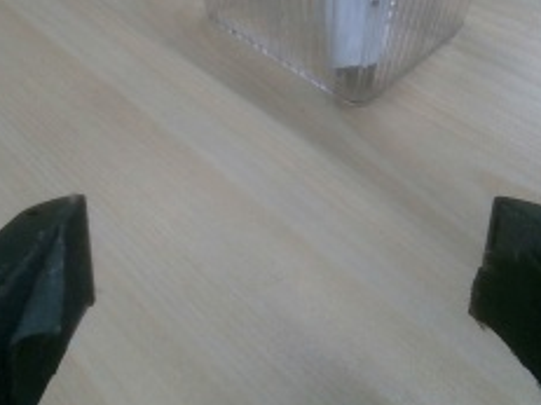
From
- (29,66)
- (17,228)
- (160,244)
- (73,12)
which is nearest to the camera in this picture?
(17,228)

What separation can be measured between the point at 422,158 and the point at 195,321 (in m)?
0.105

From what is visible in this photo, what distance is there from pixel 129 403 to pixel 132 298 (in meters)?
0.034

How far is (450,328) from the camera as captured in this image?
0.163 metres

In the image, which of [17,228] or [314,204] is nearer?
[17,228]

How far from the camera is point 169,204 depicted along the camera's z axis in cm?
18.9

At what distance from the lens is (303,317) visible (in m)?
0.165

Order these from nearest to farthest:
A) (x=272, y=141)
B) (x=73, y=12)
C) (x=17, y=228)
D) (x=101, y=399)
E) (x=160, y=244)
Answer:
1. (x=17, y=228)
2. (x=101, y=399)
3. (x=160, y=244)
4. (x=272, y=141)
5. (x=73, y=12)

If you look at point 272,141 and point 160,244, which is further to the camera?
point 272,141

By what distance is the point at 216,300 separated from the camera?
16.9 centimetres

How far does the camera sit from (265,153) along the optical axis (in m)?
0.201

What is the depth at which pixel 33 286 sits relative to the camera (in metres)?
0.074

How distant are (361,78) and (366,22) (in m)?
0.028

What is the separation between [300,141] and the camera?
0.204 m

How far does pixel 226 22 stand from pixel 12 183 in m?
0.121

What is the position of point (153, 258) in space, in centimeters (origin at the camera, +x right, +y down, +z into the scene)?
(-4.1, 2.0, 17.7)

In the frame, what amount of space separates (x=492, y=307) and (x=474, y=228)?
9.1 cm

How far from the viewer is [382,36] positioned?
0.183m

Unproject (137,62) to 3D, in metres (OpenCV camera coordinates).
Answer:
(-0.063, -0.066, 0.232)

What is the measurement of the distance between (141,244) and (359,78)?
105mm

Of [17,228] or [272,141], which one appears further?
[272,141]

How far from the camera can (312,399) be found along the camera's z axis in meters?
0.152

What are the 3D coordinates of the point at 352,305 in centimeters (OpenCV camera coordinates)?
(2.6, 3.3, 16.7)
